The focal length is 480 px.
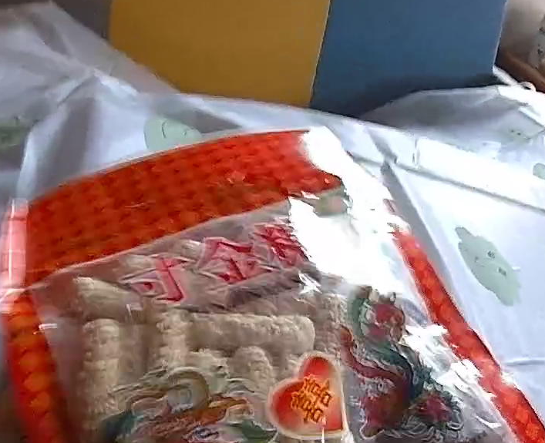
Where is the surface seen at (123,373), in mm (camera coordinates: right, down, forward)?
(-43, 43, 127)

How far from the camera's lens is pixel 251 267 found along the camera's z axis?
162 mm

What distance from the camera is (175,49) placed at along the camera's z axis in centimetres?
83.7

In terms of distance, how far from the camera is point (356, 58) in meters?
0.888

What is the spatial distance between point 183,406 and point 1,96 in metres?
0.341

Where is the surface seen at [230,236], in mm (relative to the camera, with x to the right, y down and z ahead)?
(-15, 5, 172)

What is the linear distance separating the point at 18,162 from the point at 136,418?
206 mm

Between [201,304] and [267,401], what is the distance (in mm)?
39

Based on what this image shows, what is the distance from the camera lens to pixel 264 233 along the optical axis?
0.175 meters

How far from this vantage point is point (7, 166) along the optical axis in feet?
0.841

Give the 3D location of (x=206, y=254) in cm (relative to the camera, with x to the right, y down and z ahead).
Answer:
(-2.3, 1.1, 16.3)

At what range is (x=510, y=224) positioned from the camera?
359 millimetres

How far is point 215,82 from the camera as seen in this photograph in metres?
0.880

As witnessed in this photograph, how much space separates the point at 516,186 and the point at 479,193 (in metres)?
0.077

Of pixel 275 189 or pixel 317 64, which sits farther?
pixel 317 64

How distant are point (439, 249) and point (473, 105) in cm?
68.5

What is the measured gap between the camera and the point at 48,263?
158 mm

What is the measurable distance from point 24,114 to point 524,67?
116.2 cm

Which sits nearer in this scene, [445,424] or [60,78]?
[445,424]

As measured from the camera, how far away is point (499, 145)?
0.774 m

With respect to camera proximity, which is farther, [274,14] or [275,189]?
[274,14]

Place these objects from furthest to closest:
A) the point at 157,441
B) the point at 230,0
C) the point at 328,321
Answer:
the point at 230,0, the point at 328,321, the point at 157,441

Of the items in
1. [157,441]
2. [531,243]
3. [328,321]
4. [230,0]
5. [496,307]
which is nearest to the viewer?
[157,441]
